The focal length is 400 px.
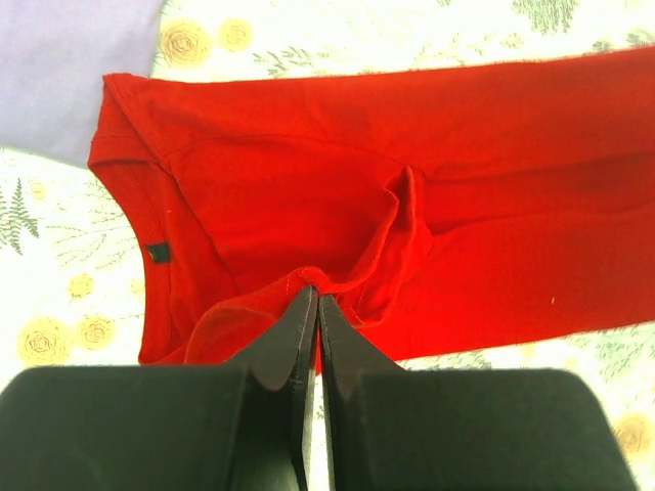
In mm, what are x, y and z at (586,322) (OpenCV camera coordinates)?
(229, 63, 339)

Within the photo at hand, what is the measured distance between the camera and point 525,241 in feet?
1.093

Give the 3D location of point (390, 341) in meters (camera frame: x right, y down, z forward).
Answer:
(0.058, 0.075, 0.330)

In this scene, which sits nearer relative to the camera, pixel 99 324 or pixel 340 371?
pixel 340 371

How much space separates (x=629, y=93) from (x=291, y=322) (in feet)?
1.269

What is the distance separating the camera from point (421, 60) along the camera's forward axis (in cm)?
32.9

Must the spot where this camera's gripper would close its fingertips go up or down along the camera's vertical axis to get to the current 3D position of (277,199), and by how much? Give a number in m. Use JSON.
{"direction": "up", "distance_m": 0.056}

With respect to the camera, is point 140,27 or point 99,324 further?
point 99,324

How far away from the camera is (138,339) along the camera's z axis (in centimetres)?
32.2

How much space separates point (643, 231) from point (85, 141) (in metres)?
0.461

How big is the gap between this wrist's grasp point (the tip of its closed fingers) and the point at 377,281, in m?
0.175

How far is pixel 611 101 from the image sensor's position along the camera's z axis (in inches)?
13.20

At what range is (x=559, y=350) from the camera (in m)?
0.346

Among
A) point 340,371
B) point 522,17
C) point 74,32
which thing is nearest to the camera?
point 340,371

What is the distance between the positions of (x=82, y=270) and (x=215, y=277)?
10.8cm

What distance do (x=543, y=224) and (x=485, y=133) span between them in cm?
9.1

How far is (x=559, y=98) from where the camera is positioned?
33.2cm

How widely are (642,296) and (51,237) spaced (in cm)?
49.3

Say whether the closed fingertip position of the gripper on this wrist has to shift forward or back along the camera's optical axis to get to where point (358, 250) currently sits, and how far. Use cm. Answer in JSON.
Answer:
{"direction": "forward", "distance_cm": 17.4}

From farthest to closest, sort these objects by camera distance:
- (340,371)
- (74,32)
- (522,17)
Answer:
(522,17) → (74,32) → (340,371)

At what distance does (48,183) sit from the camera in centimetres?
31.4

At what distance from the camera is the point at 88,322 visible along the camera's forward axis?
31.9 centimetres

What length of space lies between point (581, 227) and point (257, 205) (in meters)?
0.272

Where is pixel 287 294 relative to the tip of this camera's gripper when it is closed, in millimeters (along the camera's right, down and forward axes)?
(-12, 0, 13)

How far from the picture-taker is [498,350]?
34.2 cm

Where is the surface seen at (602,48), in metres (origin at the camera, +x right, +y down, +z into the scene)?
(0.242, -0.172, 0.339)
